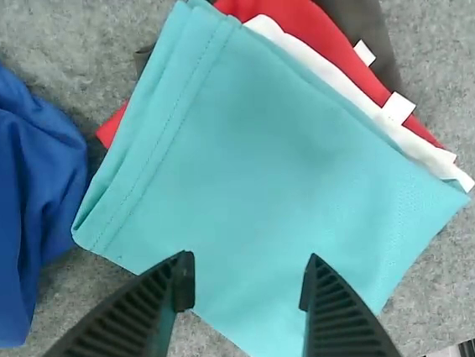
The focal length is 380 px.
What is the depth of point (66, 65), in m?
0.238
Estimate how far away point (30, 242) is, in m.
0.218
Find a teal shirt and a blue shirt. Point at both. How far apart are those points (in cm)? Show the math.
Teal shirt: pixel (280, 186), depth: about 18.8 cm
Blue shirt: pixel (4, 192), depth: about 19.6 cm
Offset in the image plane: about 14.2 cm
Depth offset = 19.6 - 18.8 = 0.8 cm
Distance = sqrt(offset in the image plane^2 + depth offset^2) = sqrt(14.2^2 + 0.8^2) = 14.2 cm
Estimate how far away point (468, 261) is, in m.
0.313
